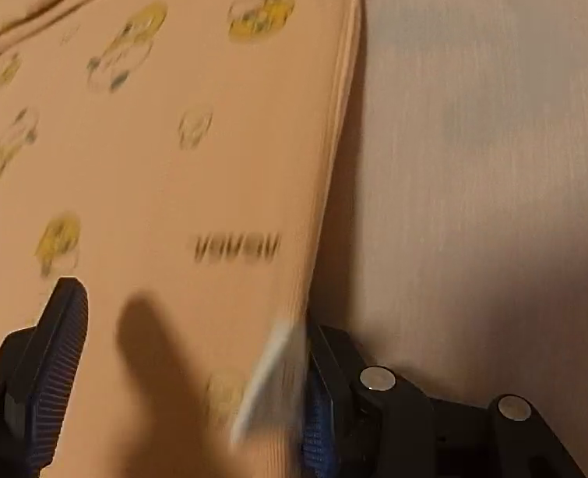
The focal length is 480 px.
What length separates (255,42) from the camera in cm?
13.8

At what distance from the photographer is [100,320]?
12.9cm

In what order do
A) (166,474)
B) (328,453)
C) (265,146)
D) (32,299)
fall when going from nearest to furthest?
(328,453) → (166,474) → (265,146) → (32,299)

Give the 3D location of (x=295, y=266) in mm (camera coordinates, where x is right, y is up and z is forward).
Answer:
(0, -6, 105)

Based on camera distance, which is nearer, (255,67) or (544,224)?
(544,224)

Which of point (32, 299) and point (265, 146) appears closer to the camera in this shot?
point (265, 146)

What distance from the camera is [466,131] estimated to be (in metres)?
0.105

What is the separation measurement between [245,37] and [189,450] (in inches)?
4.69

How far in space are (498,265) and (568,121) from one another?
36mm

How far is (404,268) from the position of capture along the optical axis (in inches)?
4.01

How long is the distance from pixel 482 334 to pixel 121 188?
113 millimetres

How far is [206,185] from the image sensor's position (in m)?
0.128

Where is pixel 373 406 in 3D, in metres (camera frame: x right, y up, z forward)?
(0.014, -0.028, 0.078)

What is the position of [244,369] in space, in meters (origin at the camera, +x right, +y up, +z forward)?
(-0.010, -0.029, 0.104)

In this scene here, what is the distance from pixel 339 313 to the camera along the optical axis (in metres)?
0.105

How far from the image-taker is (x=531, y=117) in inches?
3.87

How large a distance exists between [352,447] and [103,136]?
0.136 m

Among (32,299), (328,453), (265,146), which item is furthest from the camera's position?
(32,299)

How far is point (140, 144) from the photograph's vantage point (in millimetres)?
148

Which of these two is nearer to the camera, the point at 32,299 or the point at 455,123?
the point at 455,123

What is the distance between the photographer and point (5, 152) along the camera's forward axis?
0.637ft

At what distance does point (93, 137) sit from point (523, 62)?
14.5 cm
